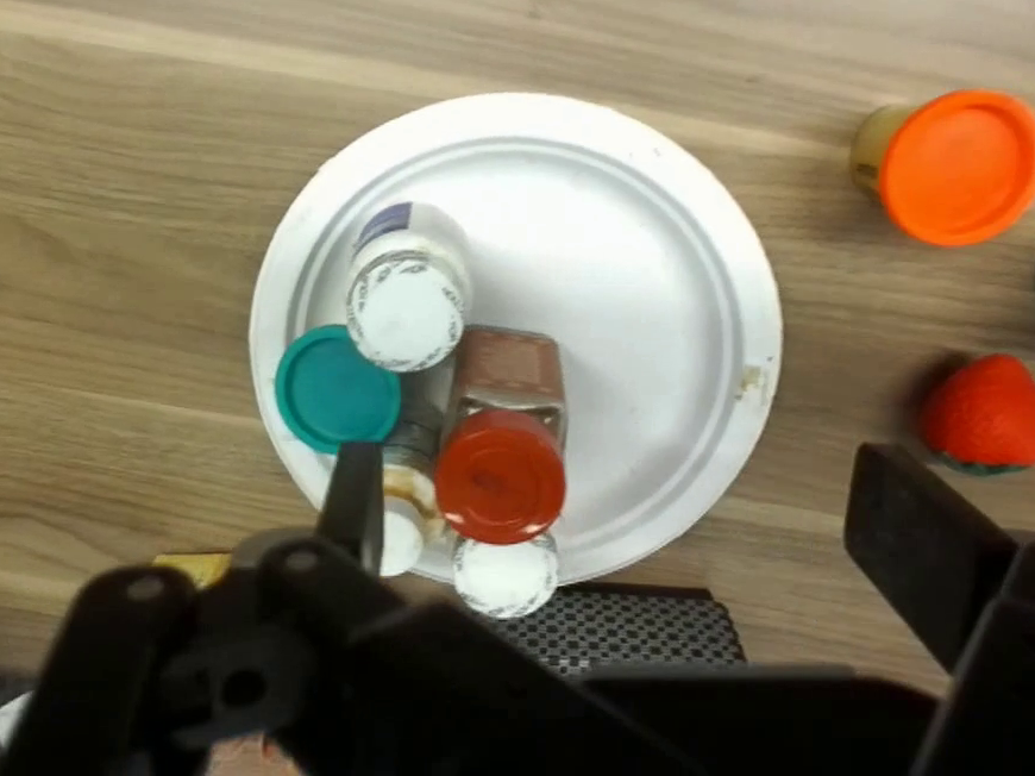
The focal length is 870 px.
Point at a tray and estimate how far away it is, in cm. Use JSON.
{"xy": [640, 254], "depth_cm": 36.3}
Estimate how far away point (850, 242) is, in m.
0.358
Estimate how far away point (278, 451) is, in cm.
38.8
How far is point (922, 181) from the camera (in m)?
0.296
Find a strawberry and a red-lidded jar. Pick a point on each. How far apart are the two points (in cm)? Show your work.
Strawberry: pixel (985, 414), depth ≈ 33.9 cm
Red-lidded jar: pixel (500, 479), depth ≈ 28.4 cm
Offset across the image ≈ 19.2 cm
Depth offset = 33.9 − 28.4 = 5.5 cm
Straight-line distance = √(offset across the image² + depth offset²) = √(19.2² + 5.5²) = 20.0 cm
